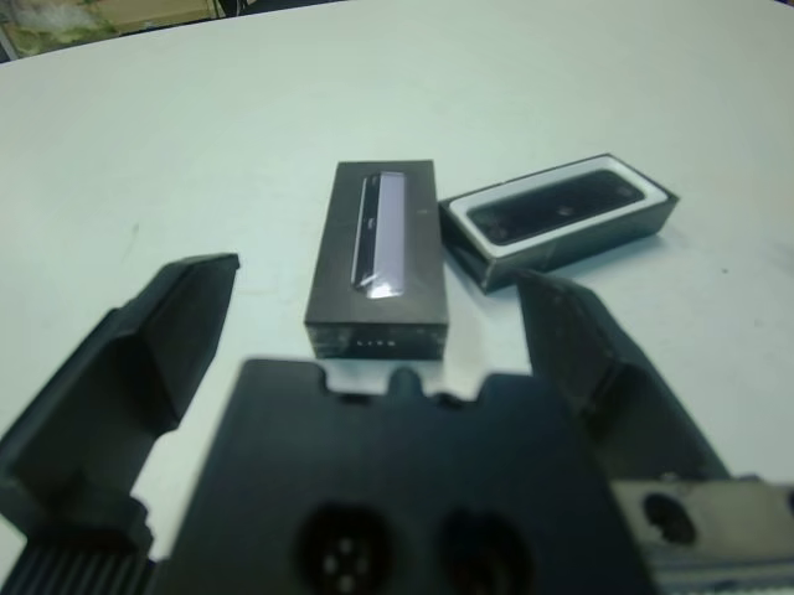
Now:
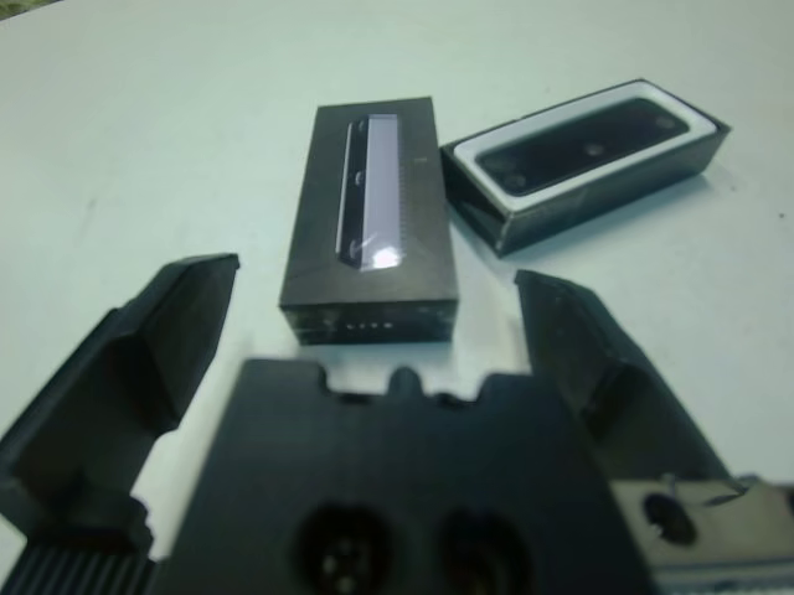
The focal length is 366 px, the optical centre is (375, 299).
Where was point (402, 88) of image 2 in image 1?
[409, 149]
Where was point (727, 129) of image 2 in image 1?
[676, 198]
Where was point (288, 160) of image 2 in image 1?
[309, 204]
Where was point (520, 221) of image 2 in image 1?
[501, 265]
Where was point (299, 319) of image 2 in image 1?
[318, 334]
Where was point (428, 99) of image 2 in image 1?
[430, 162]
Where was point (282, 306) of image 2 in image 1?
[306, 323]
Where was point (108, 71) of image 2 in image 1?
[149, 115]
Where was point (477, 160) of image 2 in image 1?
[468, 214]
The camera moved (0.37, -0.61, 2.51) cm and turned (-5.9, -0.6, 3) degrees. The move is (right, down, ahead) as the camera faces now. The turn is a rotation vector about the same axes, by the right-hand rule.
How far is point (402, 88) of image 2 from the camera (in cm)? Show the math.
Same point in image 1: (409, 149)
Lens distortion: small
Corrected for the turn = (409, 149) rotated by (5.9, 0.6, -3) degrees = (405, 101)
Parallax in y = 101 − 88 = 13 px
Pixels from centre = 101 − 299 = -198 px
Depth = (focal length × move down − pixels from centre × move ahead) / parallax = (366 × (-0.61) − (-198) × 2.51) / 13 = (-223.26 − (-496.98)) / 13 = 273.72 / 13 = 21.1 cm
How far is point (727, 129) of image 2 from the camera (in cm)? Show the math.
Same point in image 1: (676, 198)
Lens distortion: too large to triangulate
Depth ≈ 13.6 cm
